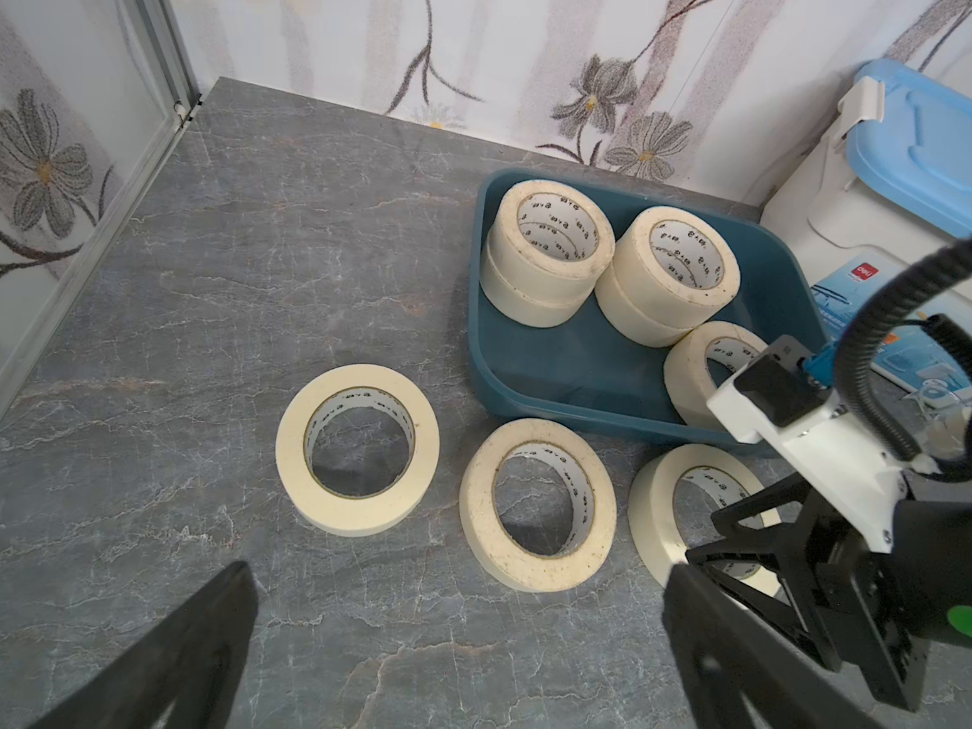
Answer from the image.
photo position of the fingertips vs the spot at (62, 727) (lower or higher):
higher
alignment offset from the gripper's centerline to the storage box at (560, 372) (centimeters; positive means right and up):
(+10.1, -11.5)
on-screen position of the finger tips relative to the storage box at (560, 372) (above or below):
below
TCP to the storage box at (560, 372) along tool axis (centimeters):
28.9
